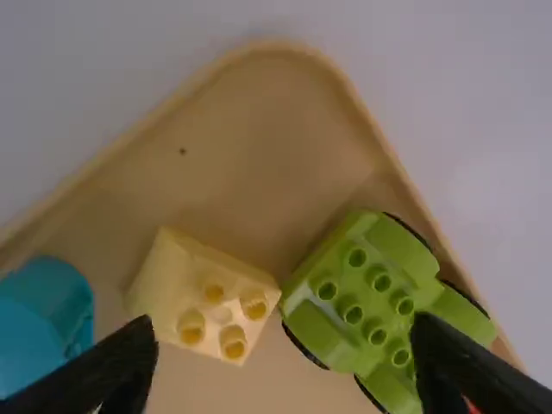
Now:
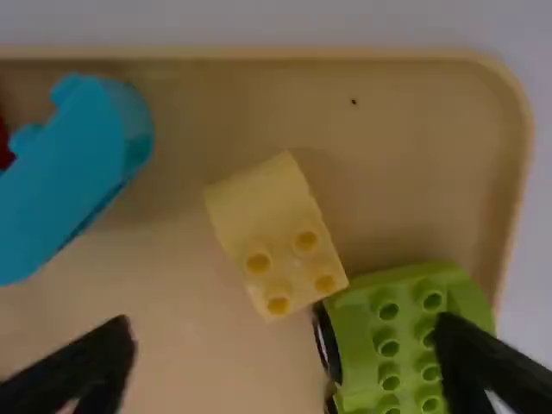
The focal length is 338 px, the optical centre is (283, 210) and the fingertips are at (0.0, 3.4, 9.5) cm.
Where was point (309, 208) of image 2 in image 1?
[199, 267]
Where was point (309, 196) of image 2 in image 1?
[193, 258]
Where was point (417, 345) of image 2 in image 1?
[375, 294]
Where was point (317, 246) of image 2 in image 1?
[227, 289]
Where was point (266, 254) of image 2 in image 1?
[187, 327]
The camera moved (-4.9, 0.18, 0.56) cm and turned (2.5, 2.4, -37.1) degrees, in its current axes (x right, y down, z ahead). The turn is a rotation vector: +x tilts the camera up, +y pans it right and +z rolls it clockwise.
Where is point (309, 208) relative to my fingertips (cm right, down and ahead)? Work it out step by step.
Match in image 1: (199, 267)
Lens distortion: small
Without the rotation = (199, 267) rotated by (-2.5, -2.4, 37.1) degrees = (162, 214)
Parallax in x = 162 - 309 = -147 px
Pixels from centre = 162 - 283 = -121 px
Depth = (focal length * move right - pixels from centre * move ahead) / parallax = (338 * (-4.9) - (-121) * 0.56) / (-147) = (-1656.2 - (-67.76)) / (-147) = -1588.44 / (-147) = 10.8 cm
Right of the camera = (x - centre x) * depth / focal length = (309 - 283) * 10.8 / 338 = 0.8 cm
Down from the camera = (y - centre y) * depth / focal length = (208 - 210) * 10.8 / 338 = -0.1 cm
From the fingertips = (right, down, depth) - fingertips = (0.8, -0.1, 10.8) - (0.0, 3.4, 9.5) = (0.8, -3.5, 1.3) cm
Between the fingers? no
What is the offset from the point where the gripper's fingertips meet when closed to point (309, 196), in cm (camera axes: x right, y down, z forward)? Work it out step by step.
Match in image 1: (193, 258)
Lens distortion: small
Without the rotation = (193, 258) rotated by (-2.5, -2.4, 37.1) degrees = (163, 203)
Parallax in x = 163 - 309 = -146 px
Pixels from centre = 163 - 283 = -120 px
Depth = (focal length * move right - pixels from centre * move ahead) / parallax = (338 * (-4.9) - (-120) * 0.56) / (-146) = (-1656.2 - (-67.2)) / (-146) = -1589 / (-146) = 10.9 cm
Right of the camera = (x - centre x) * depth / focal length = (309 - 283) * 10.9 / 338 = 0.8 cm
Down from the camera = (y - centre y) * depth / focal length = (196 - 210) * 10.9 / 338 = -0.5 cm
From the fingertips = (right, down, depth) - fingertips = (0.8, -0.5, 10.9) - (0.0, 3.4, 9.5) = (0.8, -3.9, 1.4) cm
Between the fingers? no
